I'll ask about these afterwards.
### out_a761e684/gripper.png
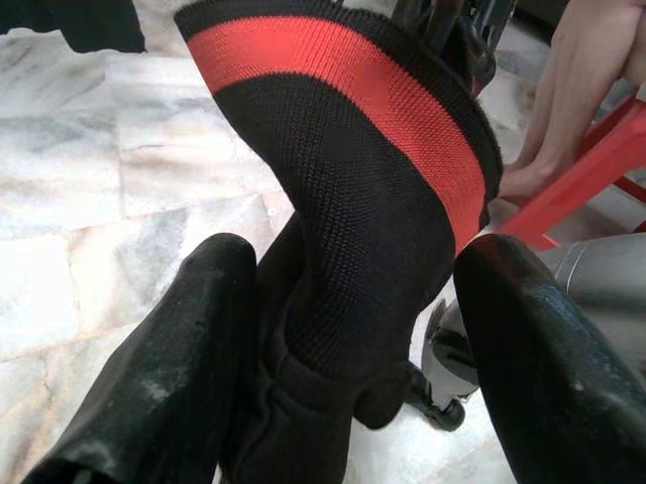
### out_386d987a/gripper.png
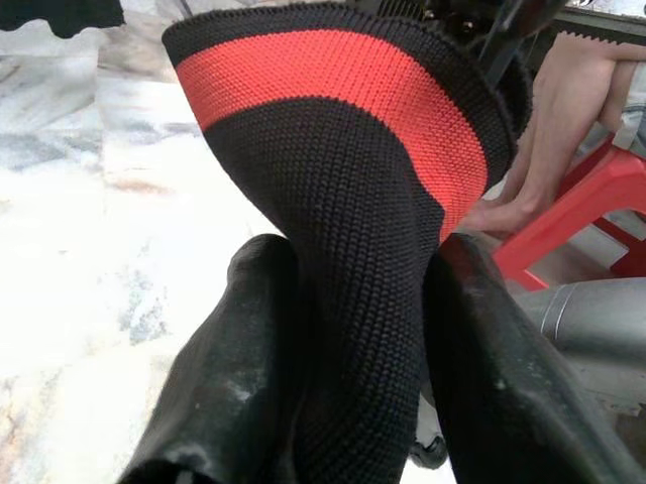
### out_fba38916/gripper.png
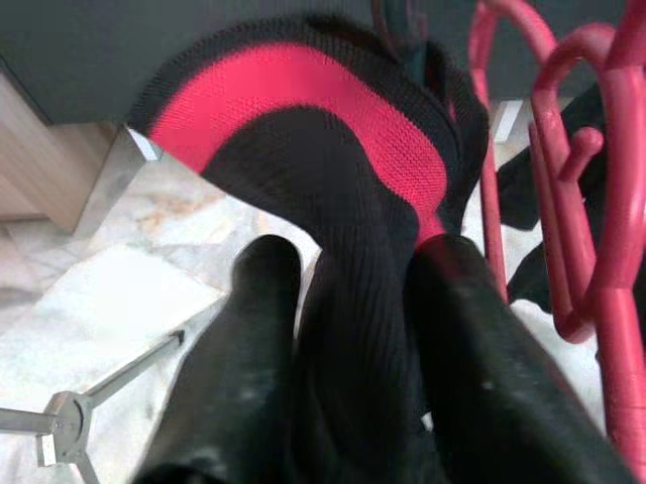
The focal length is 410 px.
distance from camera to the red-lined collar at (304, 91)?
3.0 inches
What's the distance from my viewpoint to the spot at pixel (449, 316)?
2.8 inches
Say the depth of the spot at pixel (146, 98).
3.0 inches
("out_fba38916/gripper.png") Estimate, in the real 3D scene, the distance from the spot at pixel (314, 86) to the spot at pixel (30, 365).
37.2 inches
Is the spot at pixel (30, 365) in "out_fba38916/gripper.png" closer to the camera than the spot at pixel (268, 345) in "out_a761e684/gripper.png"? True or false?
false
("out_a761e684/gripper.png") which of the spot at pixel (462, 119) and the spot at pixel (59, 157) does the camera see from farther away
the spot at pixel (59, 157)
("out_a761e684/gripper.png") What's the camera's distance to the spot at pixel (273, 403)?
3.0 inches
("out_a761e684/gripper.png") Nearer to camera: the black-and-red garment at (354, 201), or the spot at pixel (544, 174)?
the black-and-red garment at (354, 201)
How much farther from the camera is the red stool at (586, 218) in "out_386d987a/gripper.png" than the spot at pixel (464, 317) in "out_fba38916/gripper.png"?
26.0 inches
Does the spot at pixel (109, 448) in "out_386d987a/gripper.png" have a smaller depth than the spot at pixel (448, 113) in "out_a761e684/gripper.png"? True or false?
false
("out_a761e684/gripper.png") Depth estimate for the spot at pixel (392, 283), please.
3.0 inches
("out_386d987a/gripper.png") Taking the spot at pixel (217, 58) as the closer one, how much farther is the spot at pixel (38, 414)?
23.5 inches
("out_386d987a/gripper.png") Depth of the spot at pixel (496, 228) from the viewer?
36.6 inches
